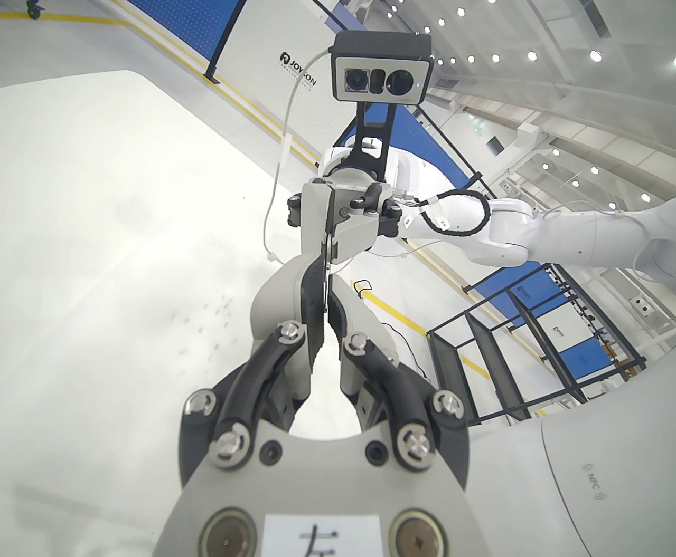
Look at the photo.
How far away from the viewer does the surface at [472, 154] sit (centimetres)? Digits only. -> 483.2
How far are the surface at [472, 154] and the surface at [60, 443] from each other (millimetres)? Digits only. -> 6115
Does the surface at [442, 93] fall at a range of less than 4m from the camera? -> no
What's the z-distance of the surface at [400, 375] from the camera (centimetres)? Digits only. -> 8.4
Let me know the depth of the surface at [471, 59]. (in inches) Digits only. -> 188.3
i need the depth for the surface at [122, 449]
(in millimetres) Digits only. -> 174
